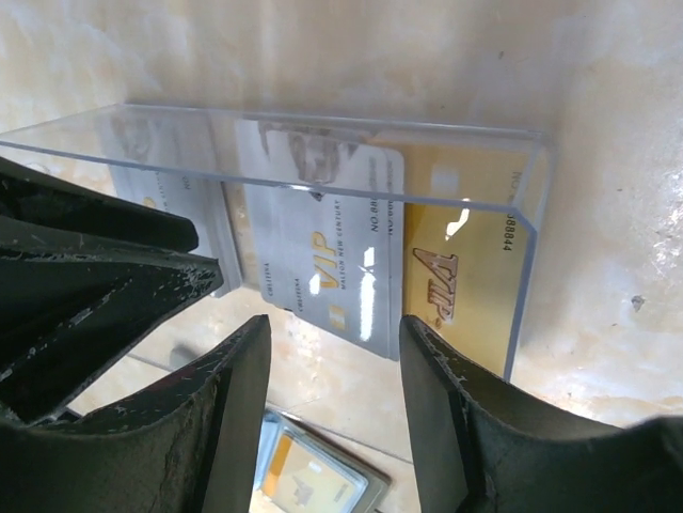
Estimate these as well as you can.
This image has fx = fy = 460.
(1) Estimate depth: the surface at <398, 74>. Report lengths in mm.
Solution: Around 153mm.
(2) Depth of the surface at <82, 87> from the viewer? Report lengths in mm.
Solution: 224mm.
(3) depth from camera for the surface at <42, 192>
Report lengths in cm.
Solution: Approximately 15.5cm.
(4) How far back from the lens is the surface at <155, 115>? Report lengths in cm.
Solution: About 20.3cm.
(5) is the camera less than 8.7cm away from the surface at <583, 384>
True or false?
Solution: false
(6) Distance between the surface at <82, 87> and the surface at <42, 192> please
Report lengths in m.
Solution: Close to 0.096m.
